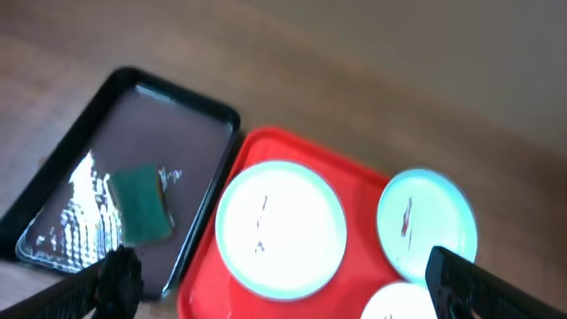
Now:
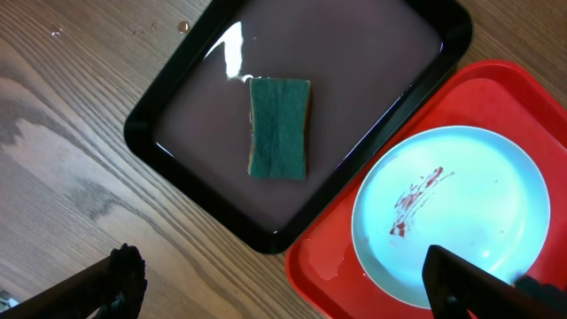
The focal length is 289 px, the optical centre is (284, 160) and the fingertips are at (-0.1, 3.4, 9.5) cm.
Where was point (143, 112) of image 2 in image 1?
[11, 222]
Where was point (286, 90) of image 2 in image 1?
[138, 174]
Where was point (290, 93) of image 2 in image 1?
[142, 175]
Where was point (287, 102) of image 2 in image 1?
[141, 182]
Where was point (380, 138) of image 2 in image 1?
[216, 188]
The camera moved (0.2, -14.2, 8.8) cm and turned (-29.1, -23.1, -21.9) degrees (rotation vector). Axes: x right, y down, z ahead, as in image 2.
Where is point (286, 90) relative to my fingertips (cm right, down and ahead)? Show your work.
Same point in image 1: (138, 174)
Lens distortion: small
With the camera's turn undone = (138, 174) rotated by (29.1, 23.1, 21.9) degrees = (289, -12)
Parallax in y = -12 − 90 = -102 px
Pixels from centre = -12 − 160 = -172 px
Depth = (focal length × move down − pixels from centre × move ahead) ÷ parallax = (289 × (-14.2) − (-172) × 8.8) ÷ (-102) = (-4103.8 − (-1513.6)) ÷ (-102) = -2590.2 ÷ (-102) = 25.4 cm
Right of the camera = (x − centre x) × depth ÷ focal length = (286 − 284) × 25.4 ÷ 289 = 0.2 cm
Down from the camera = (y − centre y) × depth ÷ focal length = (90 − 160) × 25.4 ÷ 289 = -6.2 cm
Offset = (right, down, depth) − fingertips = (0.2, -6.2, 25.4) − (-0.1, 3.4, 9.5) = (0.3, -9.6, 15.9) cm
Between the fingers? no
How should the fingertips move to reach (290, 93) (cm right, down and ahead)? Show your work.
Same point in image 1: (142, 175)
Lens distortion: small
With the camera's turn undone = (142, 175) rotated by (29.1, 23.1, 21.9) degrees = (292, -10)
Parallax in y = -10 − 93 = -103 px
Pixels from centre = -10 − 160 = -170 px
Depth = (focal length × move down − pixels from centre × move ahead) ÷ parallax = (289 × (-14.2) − (-170) × 8.8) ÷ (-103) = (-4103.8 − (-1496)) ÷ (-103) = -2607.8 ÷ (-103) = 25.3 cm
Right of the camera = (x − centre x) × depth ÷ focal length = (290 − 284) × 25.3 ÷ 289 = 0.5 cm
Down from the camera = (y − centre y) × depth ÷ focal length = (93 − 160) × 25.3 ÷ 289 = -5.9 cm
Offset = (right, down, depth) − fingertips = (0.5, -5.9, 25.3) − (-0.1, 3.4, 9.5) = (0.6, -9.3, 15.8) cm
Between the fingers? no
